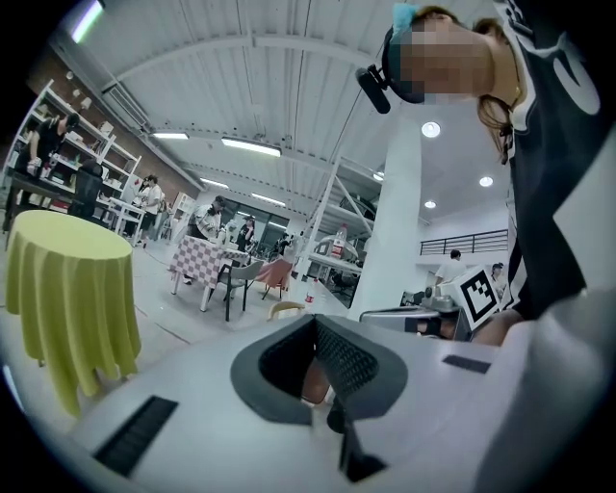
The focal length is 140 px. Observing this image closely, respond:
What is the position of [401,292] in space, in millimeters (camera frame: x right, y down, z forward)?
(626, 331, 870)

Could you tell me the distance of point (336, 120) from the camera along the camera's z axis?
1.65m

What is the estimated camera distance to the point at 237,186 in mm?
4405

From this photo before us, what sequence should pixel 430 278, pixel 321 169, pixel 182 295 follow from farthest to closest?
1. pixel 430 278
2. pixel 321 169
3. pixel 182 295

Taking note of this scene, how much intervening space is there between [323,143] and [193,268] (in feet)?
8.58

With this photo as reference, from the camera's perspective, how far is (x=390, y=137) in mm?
1210

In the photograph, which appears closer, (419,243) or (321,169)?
(321,169)

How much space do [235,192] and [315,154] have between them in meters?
3.50

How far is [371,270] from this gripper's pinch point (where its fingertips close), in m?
0.97

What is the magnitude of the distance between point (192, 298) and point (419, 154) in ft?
9.56

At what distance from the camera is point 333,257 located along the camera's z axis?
1.18 m

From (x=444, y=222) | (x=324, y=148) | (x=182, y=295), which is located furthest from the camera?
(x=444, y=222)

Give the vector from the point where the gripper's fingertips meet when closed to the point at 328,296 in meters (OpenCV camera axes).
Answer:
(0.221, 0.591, 1.612)

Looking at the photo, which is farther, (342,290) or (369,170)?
(342,290)

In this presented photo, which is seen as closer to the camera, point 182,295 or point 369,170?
point 369,170

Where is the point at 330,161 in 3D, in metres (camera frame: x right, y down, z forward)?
(0.390, -1.573, 2.537)

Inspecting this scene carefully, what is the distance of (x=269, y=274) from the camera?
8.621 feet

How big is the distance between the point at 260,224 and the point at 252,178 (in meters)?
1.52

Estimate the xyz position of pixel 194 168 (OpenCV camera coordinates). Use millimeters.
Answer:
(-3866, -2551, 3803)

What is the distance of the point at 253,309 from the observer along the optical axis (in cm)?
196.1

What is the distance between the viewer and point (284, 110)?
65.38 inches

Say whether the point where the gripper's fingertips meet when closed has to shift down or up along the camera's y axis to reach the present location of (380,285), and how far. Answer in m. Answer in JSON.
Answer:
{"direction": "down", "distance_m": 0.222}

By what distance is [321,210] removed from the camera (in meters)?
1.09

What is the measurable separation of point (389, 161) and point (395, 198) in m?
0.47

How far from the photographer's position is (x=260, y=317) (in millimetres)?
1804

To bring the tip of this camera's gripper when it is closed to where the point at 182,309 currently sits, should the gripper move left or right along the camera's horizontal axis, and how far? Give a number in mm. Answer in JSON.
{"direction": "left", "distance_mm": 1362}

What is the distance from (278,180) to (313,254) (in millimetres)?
3467
